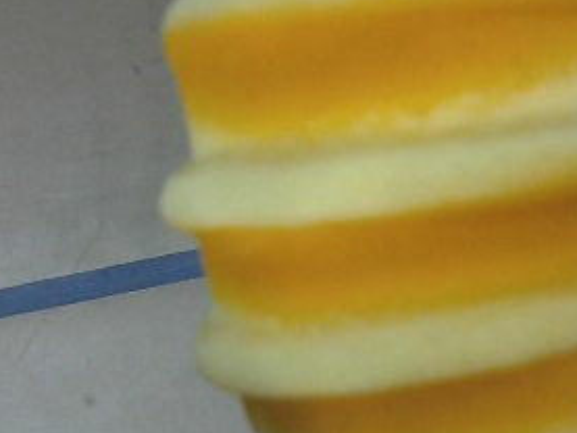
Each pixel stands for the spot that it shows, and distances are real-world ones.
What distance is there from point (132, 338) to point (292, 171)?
0.255 meters

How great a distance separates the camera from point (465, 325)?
0.097 m

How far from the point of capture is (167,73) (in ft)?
1.051

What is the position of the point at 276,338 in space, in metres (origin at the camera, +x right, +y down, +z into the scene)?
(-0.001, 0.013, 0.102)

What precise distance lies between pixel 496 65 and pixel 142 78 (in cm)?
23.7

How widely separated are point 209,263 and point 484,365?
0.032m

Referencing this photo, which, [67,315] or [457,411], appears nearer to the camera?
[457,411]

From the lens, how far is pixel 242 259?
103 millimetres

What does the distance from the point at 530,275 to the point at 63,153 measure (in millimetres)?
253

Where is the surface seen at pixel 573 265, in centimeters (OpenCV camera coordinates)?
(3.0, 0.5, 9.9)

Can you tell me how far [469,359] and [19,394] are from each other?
0.283 m

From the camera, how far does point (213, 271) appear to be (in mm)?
108

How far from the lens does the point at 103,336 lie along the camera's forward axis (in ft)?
1.131

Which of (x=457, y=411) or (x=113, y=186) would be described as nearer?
(x=457, y=411)

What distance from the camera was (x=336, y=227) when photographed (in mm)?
97

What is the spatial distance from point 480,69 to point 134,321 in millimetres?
261

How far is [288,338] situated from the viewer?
102 millimetres

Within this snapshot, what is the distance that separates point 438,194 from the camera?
94 millimetres

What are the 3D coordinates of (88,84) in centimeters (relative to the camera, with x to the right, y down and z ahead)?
(-6.5, -4.4, 32.4)

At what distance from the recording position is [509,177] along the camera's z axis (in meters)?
0.095

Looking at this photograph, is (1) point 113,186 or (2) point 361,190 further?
(1) point 113,186
